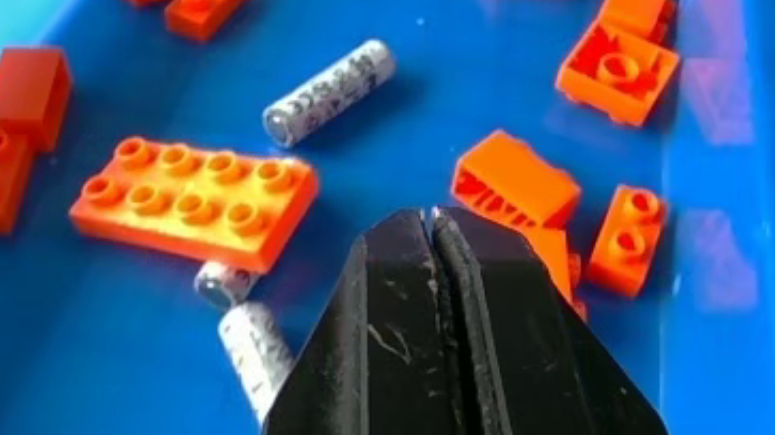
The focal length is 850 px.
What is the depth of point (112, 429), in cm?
19.3
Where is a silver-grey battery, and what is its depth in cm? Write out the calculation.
Position in the image: (321, 99)
Endpoints: (269, 133), (390, 52)
Size in pixels = √((390 − 269)² + (133 − 52)²) = 146 px
Real size ≈ 4.5 cm
Depth = focal length × real size / size in pixels = 850 × 4.5 / 146 = 26.2 cm
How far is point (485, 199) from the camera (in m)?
0.23
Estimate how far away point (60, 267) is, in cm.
22.0
